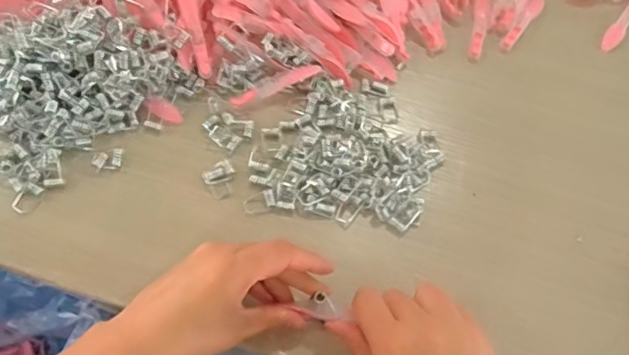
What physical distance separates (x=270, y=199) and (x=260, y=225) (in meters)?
0.02

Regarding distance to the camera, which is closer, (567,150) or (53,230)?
(53,230)

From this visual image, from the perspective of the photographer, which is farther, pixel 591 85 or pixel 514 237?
pixel 591 85

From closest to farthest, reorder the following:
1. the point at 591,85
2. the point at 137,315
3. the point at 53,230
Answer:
1. the point at 137,315
2. the point at 53,230
3. the point at 591,85

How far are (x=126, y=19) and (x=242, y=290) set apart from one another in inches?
9.66

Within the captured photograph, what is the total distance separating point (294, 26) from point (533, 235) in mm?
251

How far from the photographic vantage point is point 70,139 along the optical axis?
0.40 meters

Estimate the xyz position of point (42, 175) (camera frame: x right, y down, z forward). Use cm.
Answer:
(-20.0, -0.1, 38.8)

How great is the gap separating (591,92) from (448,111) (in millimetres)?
128

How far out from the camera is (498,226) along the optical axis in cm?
40.6

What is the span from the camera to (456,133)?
0.44 metres

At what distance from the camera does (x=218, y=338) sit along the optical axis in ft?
1.03

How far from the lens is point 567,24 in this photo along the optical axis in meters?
0.49

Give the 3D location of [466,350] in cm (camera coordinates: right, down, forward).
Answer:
(8.5, 9.7, 30.2)

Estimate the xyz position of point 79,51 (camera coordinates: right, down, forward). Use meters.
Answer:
(-0.179, -0.096, 0.404)

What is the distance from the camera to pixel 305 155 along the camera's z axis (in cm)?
40.7

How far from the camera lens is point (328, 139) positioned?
1.349 ft

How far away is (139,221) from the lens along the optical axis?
1.259ft

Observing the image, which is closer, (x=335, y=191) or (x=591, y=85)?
(x=335, y=191)

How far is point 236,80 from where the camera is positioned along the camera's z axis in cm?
43.2

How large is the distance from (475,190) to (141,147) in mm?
260

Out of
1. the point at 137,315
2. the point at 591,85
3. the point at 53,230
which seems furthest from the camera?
the point at 591,85

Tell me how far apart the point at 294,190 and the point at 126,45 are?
6.84 inches
